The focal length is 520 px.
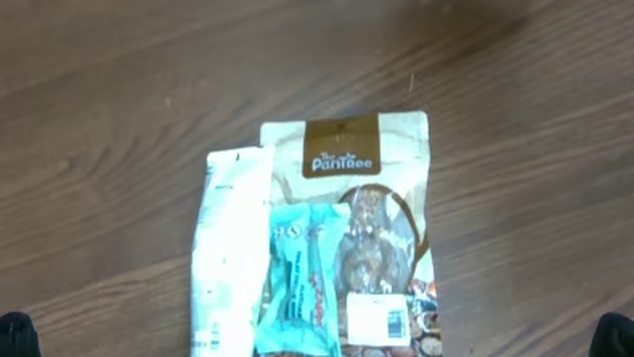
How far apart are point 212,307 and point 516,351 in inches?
10.45

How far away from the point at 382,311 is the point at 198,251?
163mm

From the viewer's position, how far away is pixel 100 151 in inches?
19.73

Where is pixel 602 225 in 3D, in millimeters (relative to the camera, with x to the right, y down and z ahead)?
(266, 44, 491)

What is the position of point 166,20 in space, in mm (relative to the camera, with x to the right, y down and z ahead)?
(-158, -166, 537)

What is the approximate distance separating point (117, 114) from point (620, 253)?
495 mm

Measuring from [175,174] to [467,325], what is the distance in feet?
0.99

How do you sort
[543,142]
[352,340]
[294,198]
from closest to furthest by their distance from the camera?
[352,340] < [294,198] < [543,142]

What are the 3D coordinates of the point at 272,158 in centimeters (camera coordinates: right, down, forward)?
(-4.1, -1.9, 47.4)

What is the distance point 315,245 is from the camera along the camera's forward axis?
17.37 inches

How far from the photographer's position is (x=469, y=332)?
466 millimetres

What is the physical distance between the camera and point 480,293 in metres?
0.47

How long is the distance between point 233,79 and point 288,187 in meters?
0.13

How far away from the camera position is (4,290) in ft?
1.54

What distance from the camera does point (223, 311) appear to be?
16.88 inches

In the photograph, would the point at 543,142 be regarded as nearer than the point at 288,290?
No

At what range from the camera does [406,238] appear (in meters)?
0.45

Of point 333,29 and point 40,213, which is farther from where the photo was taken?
point 333,29

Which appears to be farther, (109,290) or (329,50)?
(329,50)

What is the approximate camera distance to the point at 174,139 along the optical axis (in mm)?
505

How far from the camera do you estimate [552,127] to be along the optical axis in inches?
20.22

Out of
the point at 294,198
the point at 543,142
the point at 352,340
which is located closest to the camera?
the point at 352,340

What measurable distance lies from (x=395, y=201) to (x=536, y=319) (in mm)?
166
